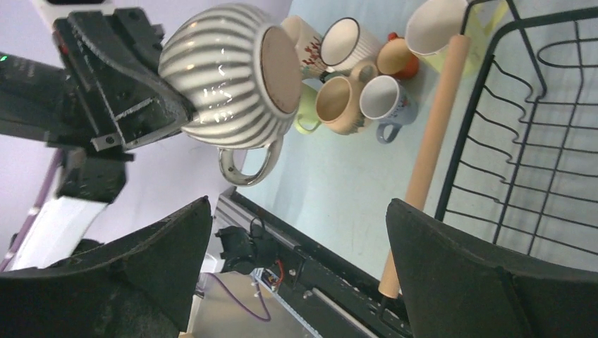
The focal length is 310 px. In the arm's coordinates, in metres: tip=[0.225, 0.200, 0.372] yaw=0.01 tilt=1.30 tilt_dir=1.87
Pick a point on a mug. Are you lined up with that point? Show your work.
Mug: pixel (387, 103)
Going straight down, the gripper lands at: (503, 236)
Offset right in the image ≈ -0.106 m
Offset up in the image ≈ 0.204 m
Image right, in the arm's axes = (cos(yaw), sin(yaw)) = (cos(0.01), sin(0.01)) = (1.000, 0.010)
Image up, in the arm's axes = (-sin(yaw), cos(yaw)) = (-0.010, 1.000)
Move = offset right × image right + offset up × image up = -0.106 × (1.000, 0.010) + 0.204 × (-0.010, 1.000) = (-0.108, 0.203) m
Goal = tip + move = (0.225, 0.200) + (-0.108, 0.203) = (0.117, 0.403) m
Distance to move = √((-0.108)² + 0.203²) = 0.230 m
Lined up (within 0.02 m)? 0.230 ≥ 0.02, so no
